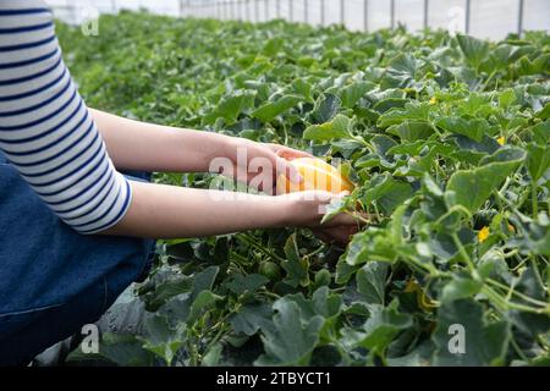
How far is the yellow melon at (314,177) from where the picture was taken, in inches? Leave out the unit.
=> 55.8
